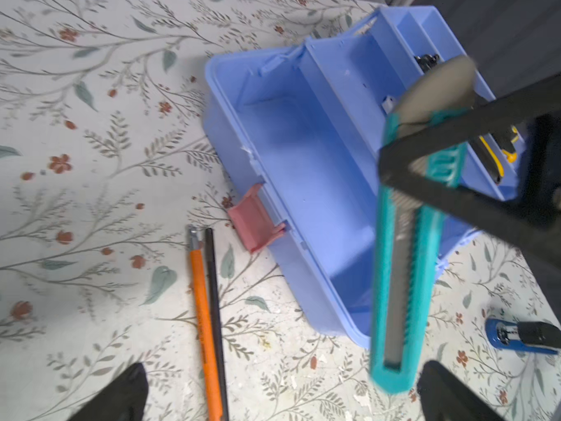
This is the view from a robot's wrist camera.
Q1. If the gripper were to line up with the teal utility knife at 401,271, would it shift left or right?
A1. Right, that's it.

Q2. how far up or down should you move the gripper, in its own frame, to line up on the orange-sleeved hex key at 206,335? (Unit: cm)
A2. It's 9.4 cm down.

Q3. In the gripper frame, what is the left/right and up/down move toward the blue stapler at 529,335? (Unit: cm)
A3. The gripper should go 31.3 cm right and 19.2 cm down.

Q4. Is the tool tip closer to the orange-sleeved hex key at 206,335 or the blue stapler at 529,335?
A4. I'd say the orange-sleeved hex key.

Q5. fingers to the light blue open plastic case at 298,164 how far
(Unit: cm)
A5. My estimate: 26.8 cm.

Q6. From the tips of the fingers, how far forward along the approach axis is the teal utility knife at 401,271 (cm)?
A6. 5.1 cm in the pointing direction.

